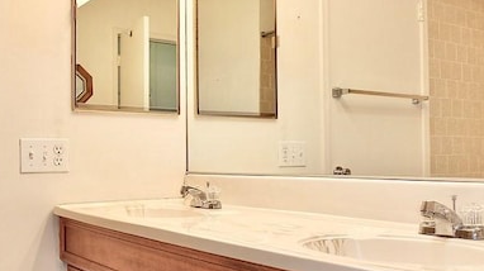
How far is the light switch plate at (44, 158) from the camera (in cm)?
180.4
